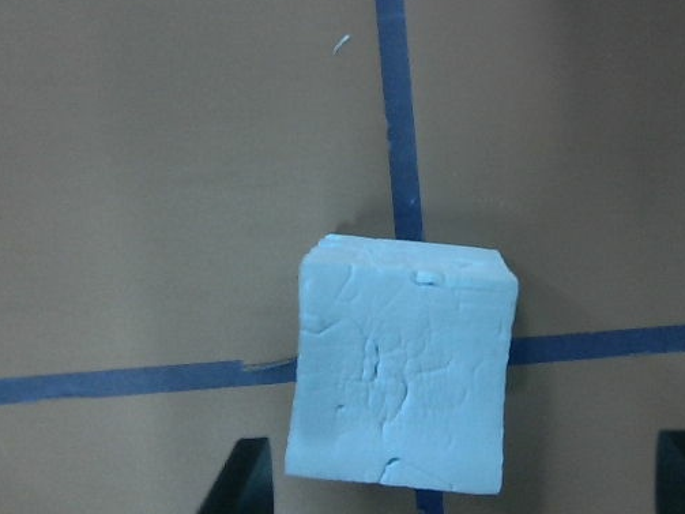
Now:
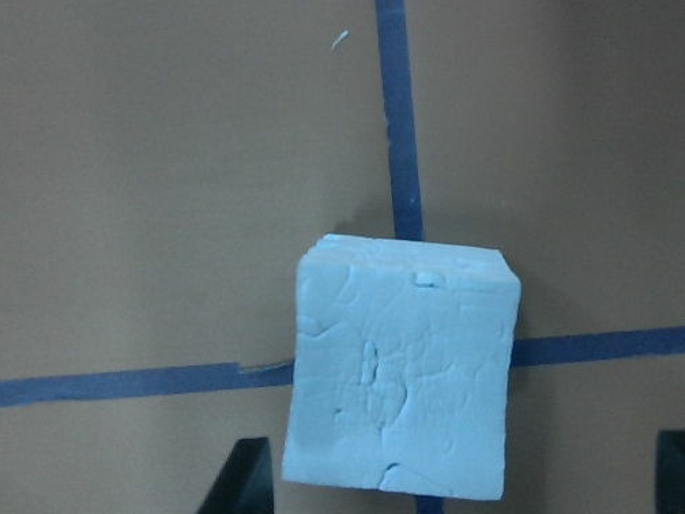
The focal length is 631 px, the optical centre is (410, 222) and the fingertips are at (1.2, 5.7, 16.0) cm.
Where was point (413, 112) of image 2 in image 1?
[413, 115]
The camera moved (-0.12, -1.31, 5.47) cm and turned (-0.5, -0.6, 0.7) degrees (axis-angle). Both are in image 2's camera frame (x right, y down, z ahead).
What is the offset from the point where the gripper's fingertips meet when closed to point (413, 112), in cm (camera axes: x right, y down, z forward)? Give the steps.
In image 1: (413, 115)
Lens distortion: small
Corrected for the turn = (413, 115) rotated by (0.5, 0.6, -0.7) degrees = (418, 109)
Shift in x = 418 − 413 = 5 px, too small to triangulate
Estimated depth ≈ 18.7 cm
Right of the camera = (x − centre x) × depth / focal length = (413 − 410) × 18.7 / 631 = 0.1 cm
Down from the camera = (y − centre y) × depth / focal length = (112 − 222) × 18.7 / 631 = -3.3 cm
From the fingertips = (right, down, depth) − fingertips = (0.1, -3.3, 18.7) − (1.2, 5.7, 16.0) = (-1.1, -9.0, 2.7) cm
Between the fingers? no
